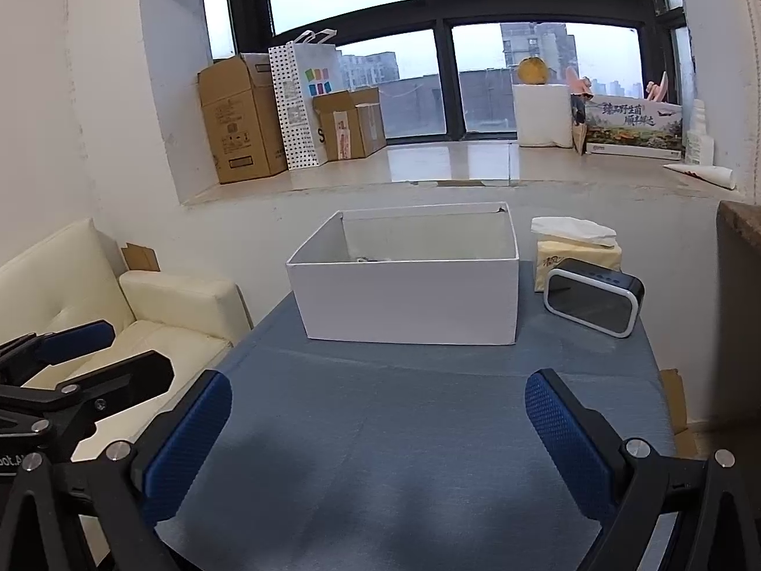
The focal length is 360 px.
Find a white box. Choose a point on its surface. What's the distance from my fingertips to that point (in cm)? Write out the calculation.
Where the fingertips would meet: at (377, 369), depth ≈ 12.9 cm
White box: at (437, 279), depth ≈ 39.7 cm
Ahead = object depth - fingertip depth = 39.7 - 12.9 = 26.8 cm
Right of the fingertips ≈ 7.0 cm
Down from the fingertips ≈ -2.7 cm
Total distance = sqrt(ahead^2 + right^2 + down^2) = sqrt(26.8^2 + 7.0^2 + (-2.7)^2) = 27.8 cm
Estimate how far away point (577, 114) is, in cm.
77.3
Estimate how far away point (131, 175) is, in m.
0.980
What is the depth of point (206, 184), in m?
1.046
